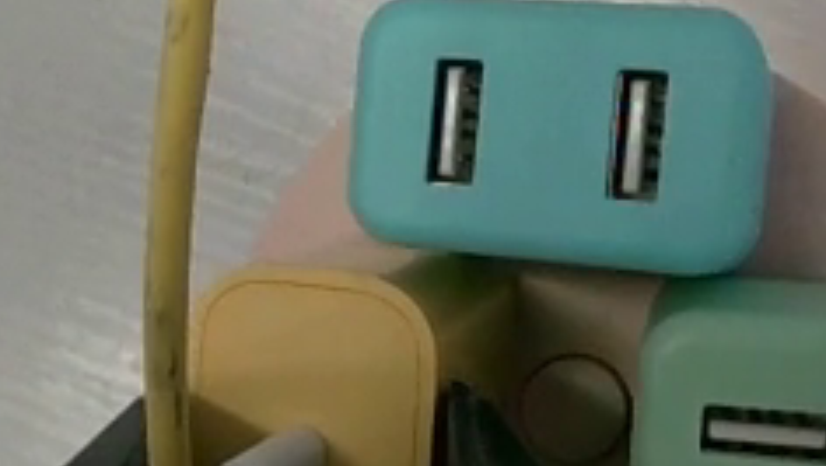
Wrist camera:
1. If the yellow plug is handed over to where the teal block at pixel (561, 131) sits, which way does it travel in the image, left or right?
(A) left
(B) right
B
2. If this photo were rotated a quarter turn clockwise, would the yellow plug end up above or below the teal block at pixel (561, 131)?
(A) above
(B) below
A
